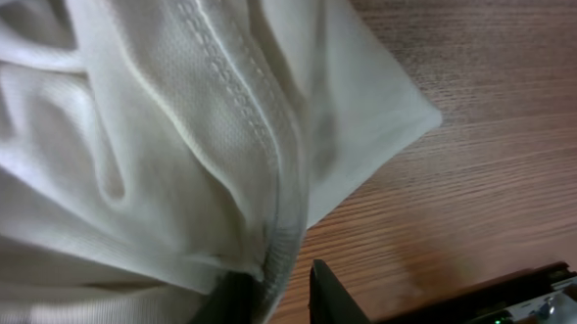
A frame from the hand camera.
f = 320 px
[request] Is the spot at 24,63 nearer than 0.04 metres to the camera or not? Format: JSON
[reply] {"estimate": false}
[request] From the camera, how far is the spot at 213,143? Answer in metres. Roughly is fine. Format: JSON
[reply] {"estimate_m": 0.12}
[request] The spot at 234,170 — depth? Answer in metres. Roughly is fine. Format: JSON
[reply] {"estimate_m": 0.13}
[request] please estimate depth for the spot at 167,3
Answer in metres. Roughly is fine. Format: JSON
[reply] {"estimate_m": 0.10}
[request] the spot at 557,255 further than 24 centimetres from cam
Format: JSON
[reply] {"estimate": true}
